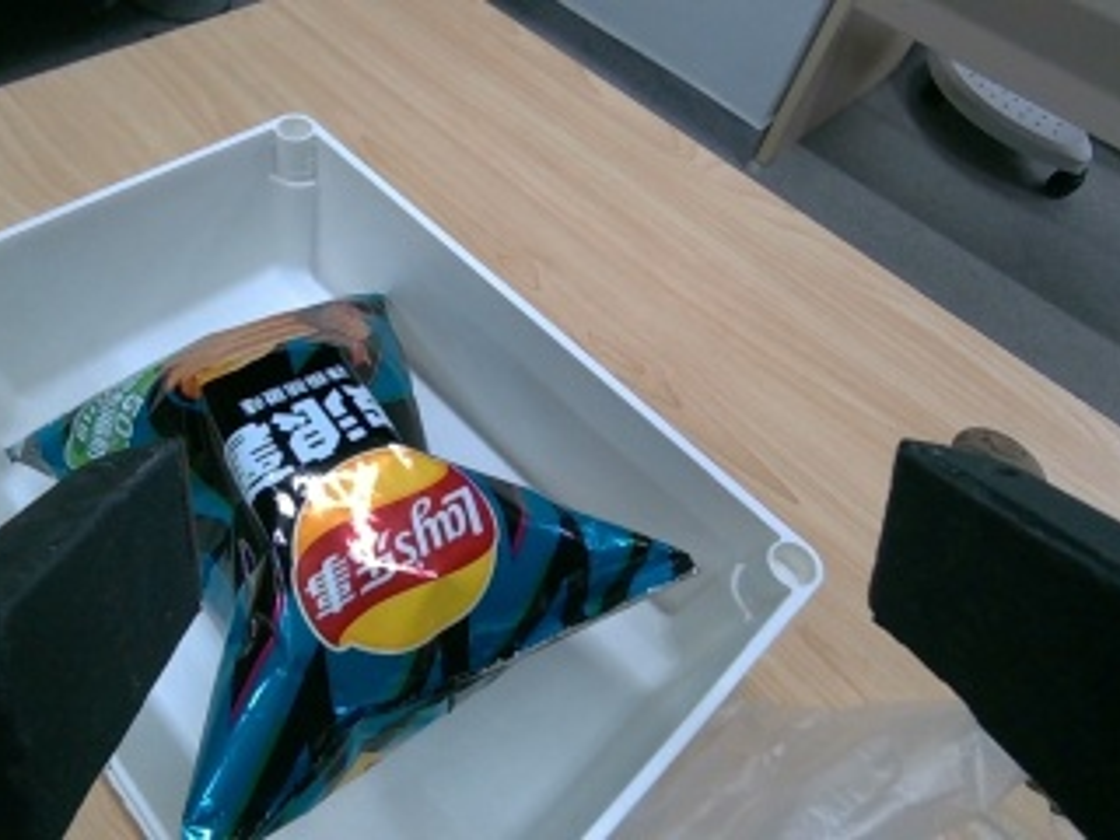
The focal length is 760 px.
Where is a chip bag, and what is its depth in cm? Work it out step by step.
Location: (425, 568)
Opposite edges: (238, 373), (446, 709)
Span in pixels = √((446 - 238)² + (709 - 373)²) = 395 px
Real span ≈ 11.7 cm
Depth = focal length × real span / span in pixels = 760 × 11.7 / 395 = 22.5 cm
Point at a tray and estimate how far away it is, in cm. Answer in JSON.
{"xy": [260, 229], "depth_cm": 37.0}
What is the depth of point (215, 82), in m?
0.478
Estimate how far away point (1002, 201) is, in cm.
149.2
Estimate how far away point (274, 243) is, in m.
0.380
